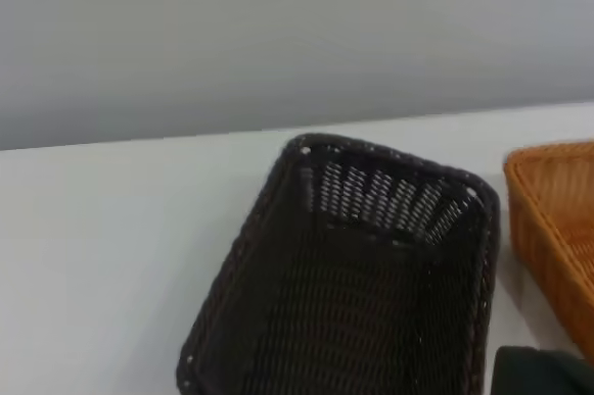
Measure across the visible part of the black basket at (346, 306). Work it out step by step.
Physical size ≈ 20.5 cm
Edges: (219, 271), (486, 345)
Size in the image = sqrt((486 - 219)^2 + (345 - 271)^2) = 277 px
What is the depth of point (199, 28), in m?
0.72
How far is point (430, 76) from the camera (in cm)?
85.8
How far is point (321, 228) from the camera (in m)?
0.64
